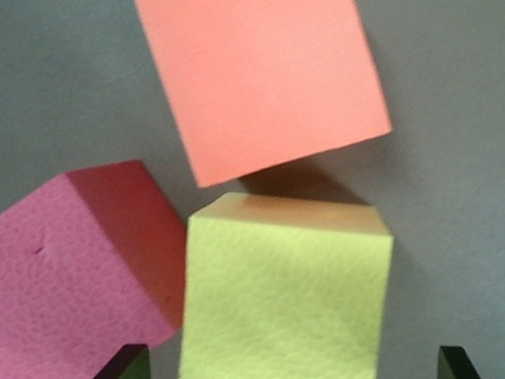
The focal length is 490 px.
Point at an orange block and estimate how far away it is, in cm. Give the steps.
Location: (254, 30)
Opposite edges: (162, 85), (360, 26)
Apparent size = √((360 - 162)² + (85 - 26)²) = 207 px
Real size ≈ 5.9 cm
Distance from the camera = focal length × real size / apparent size = 490 × 5.9 / 207 = 14.0 cm
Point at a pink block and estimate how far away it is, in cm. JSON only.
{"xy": [72, 277], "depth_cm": 14.7}
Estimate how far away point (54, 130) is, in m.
0.202
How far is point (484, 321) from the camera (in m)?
0.209
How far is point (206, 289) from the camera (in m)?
0.145
